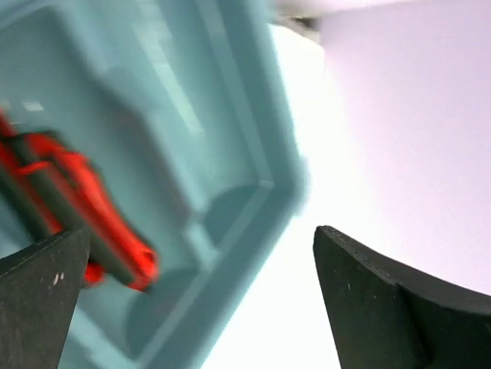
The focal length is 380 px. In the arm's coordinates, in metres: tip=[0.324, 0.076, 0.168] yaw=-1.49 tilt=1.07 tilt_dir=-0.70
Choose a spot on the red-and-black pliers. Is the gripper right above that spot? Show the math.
Red-and-black pliers: pixel (51, 184)
Where the gripper would land: (43, 195)
Gap right in the image ~ 0.005 m
Gap up in the image ~ 0.007 m
Image right, in the arm's axes = (cos(yaw), sin(yaw)) = (cos(-1.49), sin(-1.49)) = (0.081, -0.997)
Image up, in the arm's axes = (-sin(yaw), cos(yaw)) = (0.997, 0.081)
Move = gap right * image right + gap up * image up = 0.005 * (0.081, -0.997) + 0.007 * (0.997, 0.081) = (0.007, -0.004) m
Goal = tip + move = (0.324, 0.076) + (0.007, -0.004) = (0.331, 0.072) m
Length of the move = sqrt(0.007**2 + (-0.004)**2) = 0.008 m
Lined up (within 0.02 m)? 0.008 < 0.02, so yes
